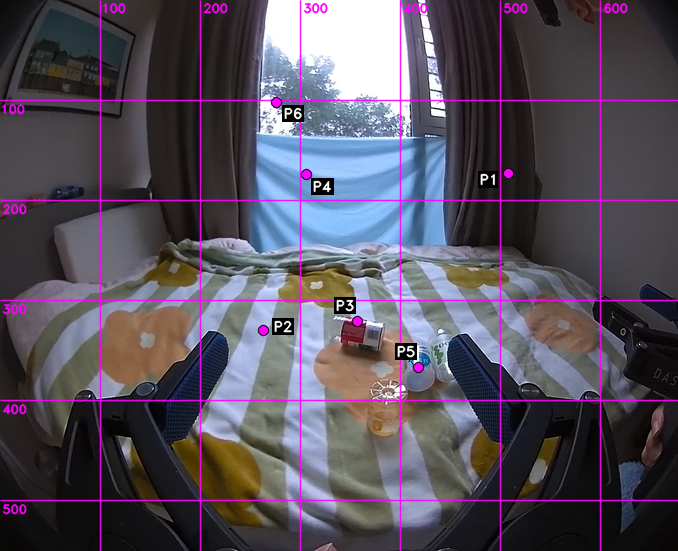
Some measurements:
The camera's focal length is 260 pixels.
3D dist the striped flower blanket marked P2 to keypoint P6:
122.1 centimeters
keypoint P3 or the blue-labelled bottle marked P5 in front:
the blue-labelled bottle marked P5
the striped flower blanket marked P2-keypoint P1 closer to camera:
the striped flower blanket marked P2
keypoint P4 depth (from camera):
133.0 centimeters
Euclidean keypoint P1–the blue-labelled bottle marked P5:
130.2 centimeters
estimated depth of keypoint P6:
123.2 centimeters
